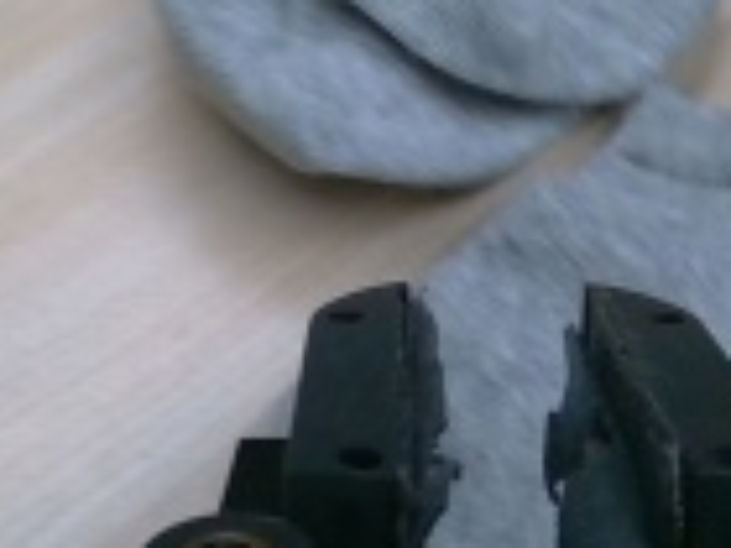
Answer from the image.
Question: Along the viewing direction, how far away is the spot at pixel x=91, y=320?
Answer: Around 6.4 in

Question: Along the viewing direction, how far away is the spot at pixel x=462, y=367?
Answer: Around 6.3 in

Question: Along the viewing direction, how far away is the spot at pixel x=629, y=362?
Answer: Around 3.7 in

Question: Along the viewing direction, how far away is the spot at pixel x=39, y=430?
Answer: Around 6.0 in

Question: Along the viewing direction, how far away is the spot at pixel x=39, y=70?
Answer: Around 7.4 in

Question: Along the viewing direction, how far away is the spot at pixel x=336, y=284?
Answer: Around 6.7 in

